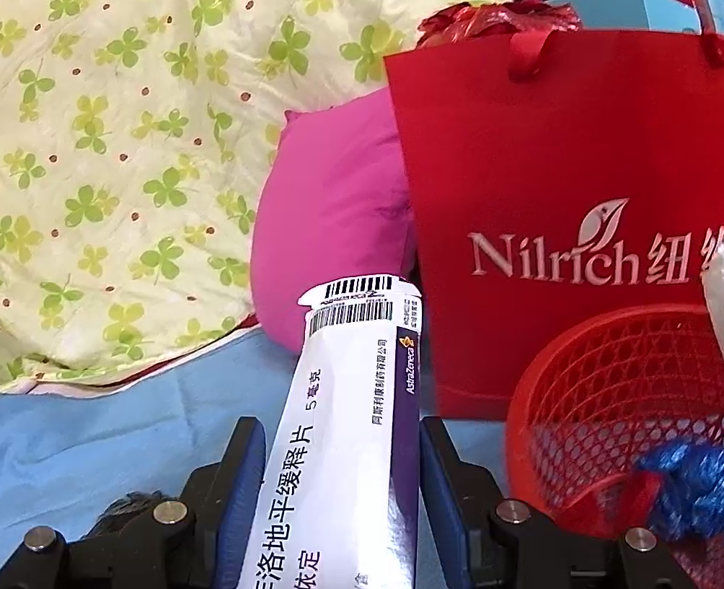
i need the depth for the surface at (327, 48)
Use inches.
25 inches
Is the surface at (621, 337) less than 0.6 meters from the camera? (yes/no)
Yes
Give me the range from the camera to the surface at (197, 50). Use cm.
74 centimeters
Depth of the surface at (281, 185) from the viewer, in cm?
60 centimeters
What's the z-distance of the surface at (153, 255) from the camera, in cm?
88 centimeters
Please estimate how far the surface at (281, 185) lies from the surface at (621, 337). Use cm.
47 centimeters
